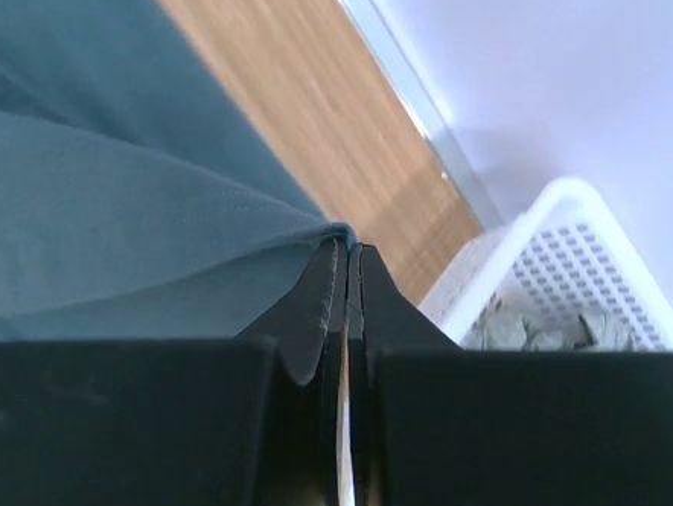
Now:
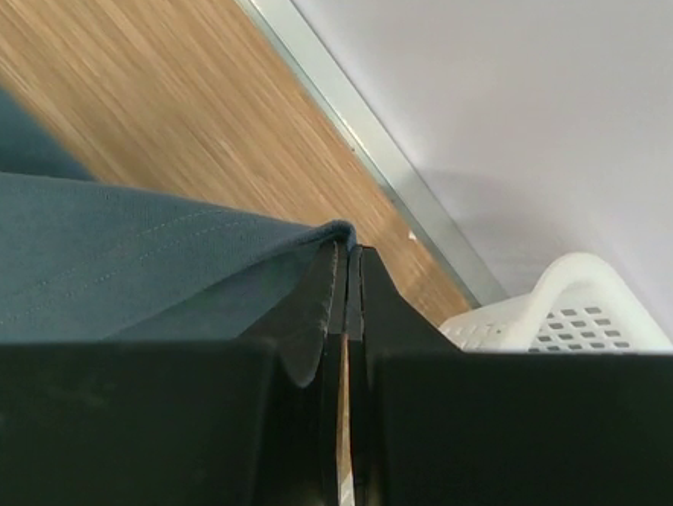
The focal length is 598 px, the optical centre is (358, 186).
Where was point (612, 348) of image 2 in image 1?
[597, 265]
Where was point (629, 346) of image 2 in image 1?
[610, 263]
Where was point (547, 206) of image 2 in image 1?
[549, 150]
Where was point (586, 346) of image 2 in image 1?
[577, 264]
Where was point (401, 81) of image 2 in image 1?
[443, 51]
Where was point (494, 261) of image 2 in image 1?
[504, 205]
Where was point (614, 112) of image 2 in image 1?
[600, 67]
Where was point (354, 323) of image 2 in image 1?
on the gripper
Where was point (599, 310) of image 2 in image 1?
[586, 227]
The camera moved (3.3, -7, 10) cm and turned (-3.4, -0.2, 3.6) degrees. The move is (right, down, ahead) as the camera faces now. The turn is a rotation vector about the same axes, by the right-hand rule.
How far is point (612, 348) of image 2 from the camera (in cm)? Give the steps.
Match in image 1: (597, 265)
Lens distortion: small
Corrected for the turn = (597, 265) rotated by (3.4, 0.2, -3.6) degrees = (602, 214)
Shift in y = 214 - 348 = -134 px
Pixels from centre = 214 - 186 = 28 px
Depth = (focal length · move down - pixels from centre · move ahead) / shift = (598 · (-7) - 28 · 10) / (-134) = (-4186 - 280) / (-134) = -4466 / (-134) = 33.3 cm
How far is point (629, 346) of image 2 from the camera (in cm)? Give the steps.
Match in image 1: (610, 263)
Lens distortion: small
Corrected for the turn = (610, 263) rotated by (3.4, 0.2, -3.6) degrees = (614, 211)
Shift in y = 211 - 346 = -135 px
Pixels from centre = 211 - 186 = 25 px
Depth = (focal length · move down - pixels from centre · move ahead) / shift = (598 · (-7) - 25 · 10) / (-135) = (-4186 - 250) / (-135) = -4436 / (-135) = 32.9 cm
